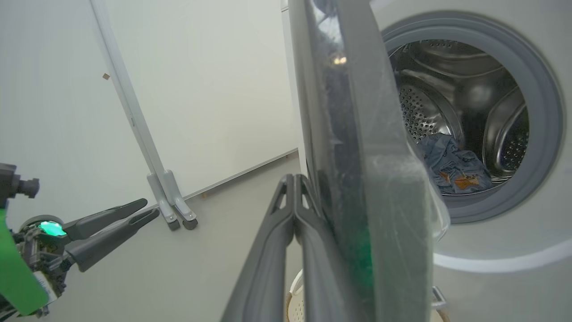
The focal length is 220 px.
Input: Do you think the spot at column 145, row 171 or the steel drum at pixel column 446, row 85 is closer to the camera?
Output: The steel drum at pixel column 446, row 85
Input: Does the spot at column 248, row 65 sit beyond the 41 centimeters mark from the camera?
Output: Yes
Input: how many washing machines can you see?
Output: there is one washing machine.
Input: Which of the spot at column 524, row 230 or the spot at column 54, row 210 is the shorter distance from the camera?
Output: The spot at column 524, row 230
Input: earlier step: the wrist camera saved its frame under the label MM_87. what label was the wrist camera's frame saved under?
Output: it was MM_87
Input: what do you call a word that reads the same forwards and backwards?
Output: a palindrome
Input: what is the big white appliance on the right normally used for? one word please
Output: laundry
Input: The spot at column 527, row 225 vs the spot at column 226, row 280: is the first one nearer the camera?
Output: Yes
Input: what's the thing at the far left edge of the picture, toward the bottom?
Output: it's another robot gripper with dark fingers and a bright green part.
